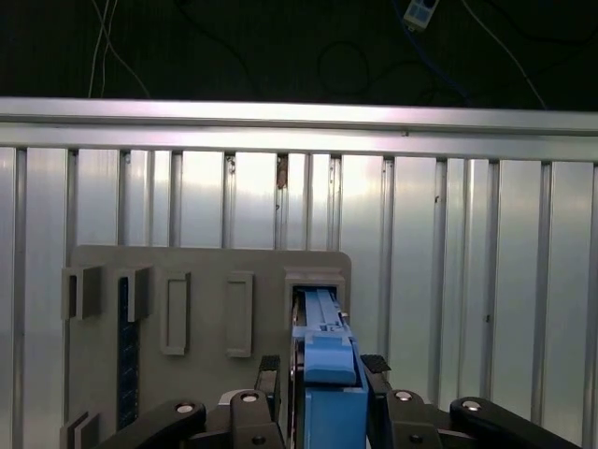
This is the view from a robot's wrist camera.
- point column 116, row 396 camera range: 24.5 centimeters
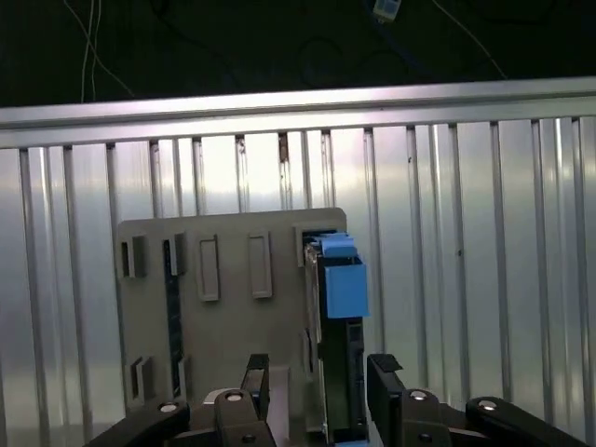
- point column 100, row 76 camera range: 115.3 centimeters
